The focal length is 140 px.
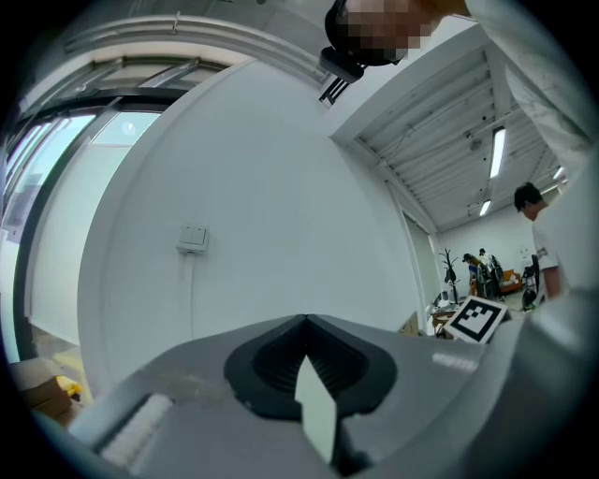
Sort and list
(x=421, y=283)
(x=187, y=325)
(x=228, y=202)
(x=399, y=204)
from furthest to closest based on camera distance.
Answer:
1. (x=399, y=204)
2. (x=421, y=283)
3. (x=228, y=202)
4. (x=187, y=325)

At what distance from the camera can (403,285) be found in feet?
3.579

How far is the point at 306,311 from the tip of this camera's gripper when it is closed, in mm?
450

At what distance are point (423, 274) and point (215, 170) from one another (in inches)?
135.82

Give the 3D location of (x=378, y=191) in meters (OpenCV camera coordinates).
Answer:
(0.846, -0.579, 1.426)

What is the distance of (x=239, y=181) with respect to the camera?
524 millimetres

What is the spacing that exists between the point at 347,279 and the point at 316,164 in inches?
29.70

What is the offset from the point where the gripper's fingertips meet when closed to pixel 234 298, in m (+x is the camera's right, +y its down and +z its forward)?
(-0.220, 0.121, 0.284)

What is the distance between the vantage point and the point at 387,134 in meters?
1.273

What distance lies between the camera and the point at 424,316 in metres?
1.202

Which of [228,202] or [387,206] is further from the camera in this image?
[387,206]

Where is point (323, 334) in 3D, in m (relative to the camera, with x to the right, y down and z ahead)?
(0.013, 0.061, 0.084)

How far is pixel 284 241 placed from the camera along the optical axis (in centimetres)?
55.9

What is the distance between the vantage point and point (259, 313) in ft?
1.373

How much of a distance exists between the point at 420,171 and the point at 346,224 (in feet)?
7.211

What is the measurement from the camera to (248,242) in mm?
476

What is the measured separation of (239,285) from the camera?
416mm

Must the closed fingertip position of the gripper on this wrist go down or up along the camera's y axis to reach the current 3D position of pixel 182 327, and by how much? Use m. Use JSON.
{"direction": "down", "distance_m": 0.181}

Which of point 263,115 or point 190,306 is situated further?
point 263,115

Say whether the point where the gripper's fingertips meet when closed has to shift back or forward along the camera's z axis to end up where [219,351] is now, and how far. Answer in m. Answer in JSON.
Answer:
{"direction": "back", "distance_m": 0.055}

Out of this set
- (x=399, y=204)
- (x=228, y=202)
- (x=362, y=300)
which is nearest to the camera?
(x=228, y=202)

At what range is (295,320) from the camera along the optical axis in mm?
97

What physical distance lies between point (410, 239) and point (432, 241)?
3712mm

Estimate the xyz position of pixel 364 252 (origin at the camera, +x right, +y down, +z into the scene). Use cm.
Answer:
(39.2, 6.0, 85.9)

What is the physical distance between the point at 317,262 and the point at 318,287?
0.361 ft

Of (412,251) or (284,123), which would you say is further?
(412,251)

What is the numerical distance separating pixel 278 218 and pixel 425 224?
4.392 metres
